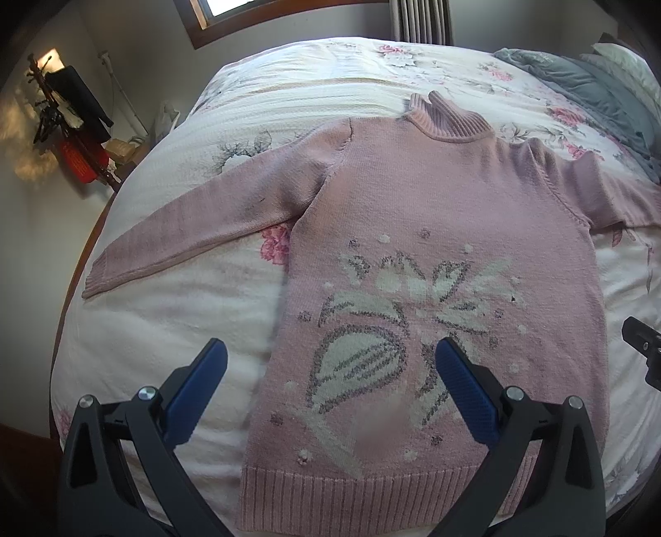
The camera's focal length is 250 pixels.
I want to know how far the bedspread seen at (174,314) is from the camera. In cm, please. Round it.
About 26 cm.

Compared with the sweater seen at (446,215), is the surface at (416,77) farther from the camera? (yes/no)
Yes

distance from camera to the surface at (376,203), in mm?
I'd estimate 289 mm.

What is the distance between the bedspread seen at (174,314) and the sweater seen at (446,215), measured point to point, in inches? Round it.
The distance is about 14 in.

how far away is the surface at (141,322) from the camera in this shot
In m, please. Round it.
It's about 0.25 m away.

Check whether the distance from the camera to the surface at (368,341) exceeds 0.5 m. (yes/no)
No

